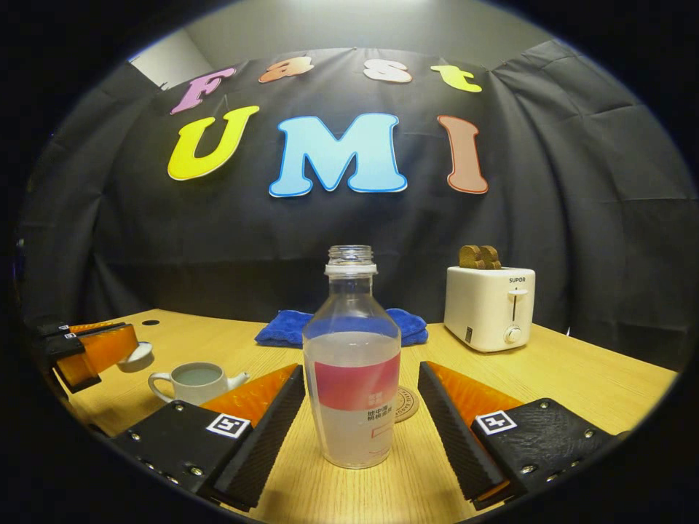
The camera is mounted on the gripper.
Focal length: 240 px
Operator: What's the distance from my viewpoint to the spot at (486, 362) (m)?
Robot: 0.309 m.
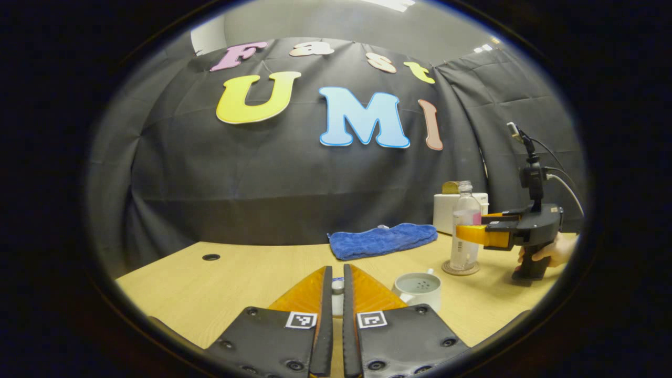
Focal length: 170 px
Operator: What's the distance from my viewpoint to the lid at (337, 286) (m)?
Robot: 0.095 m.
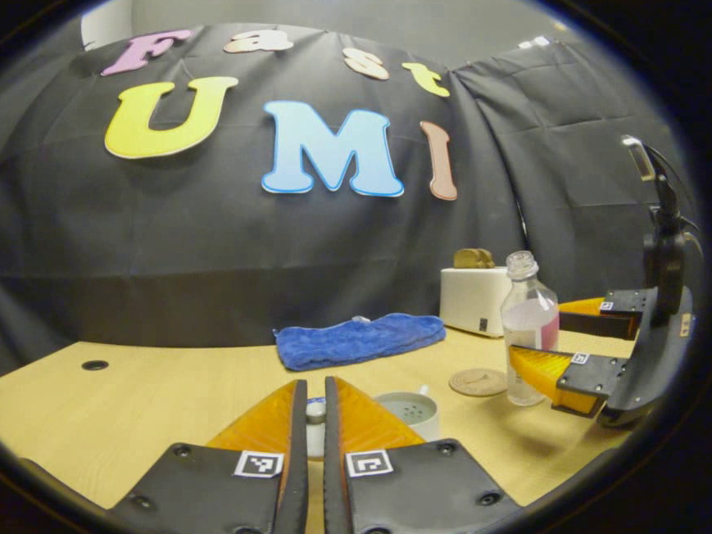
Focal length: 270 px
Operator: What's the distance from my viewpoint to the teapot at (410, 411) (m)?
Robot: 0.190 m.
